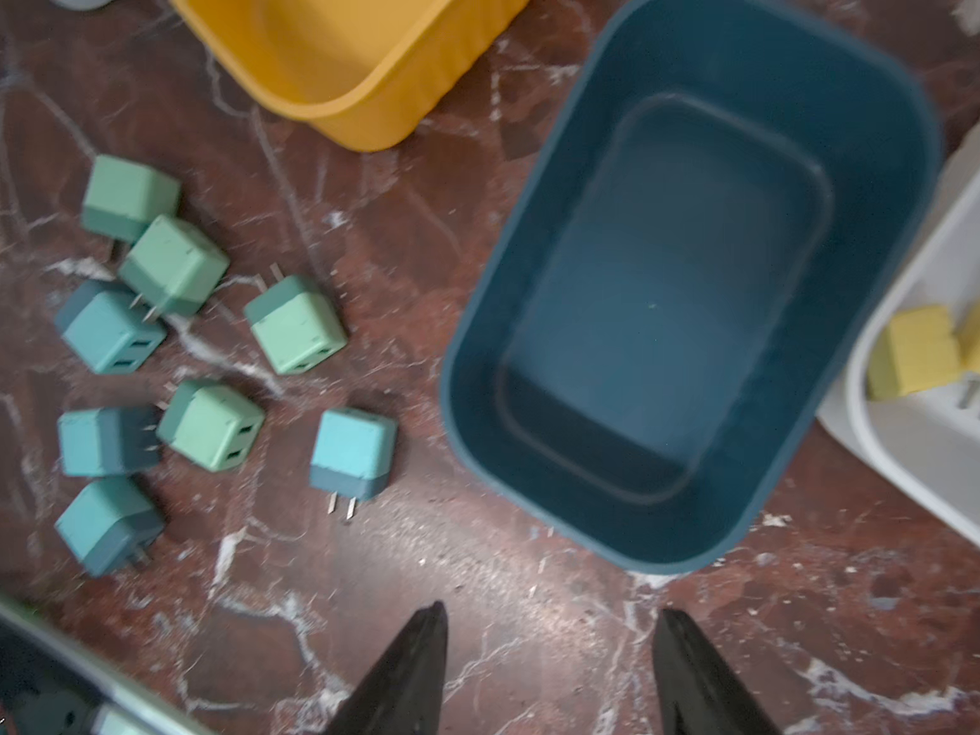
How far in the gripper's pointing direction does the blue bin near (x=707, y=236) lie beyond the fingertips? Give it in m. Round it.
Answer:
About 0.20 metres
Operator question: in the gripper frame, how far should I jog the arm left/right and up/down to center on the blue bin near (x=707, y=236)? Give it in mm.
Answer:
Right by 93 millimetres, up by 47 millimetres
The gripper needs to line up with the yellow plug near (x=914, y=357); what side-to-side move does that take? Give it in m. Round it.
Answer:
Right by 0.19 metres
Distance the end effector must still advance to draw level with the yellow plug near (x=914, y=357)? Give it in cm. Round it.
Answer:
About 14 centimetres
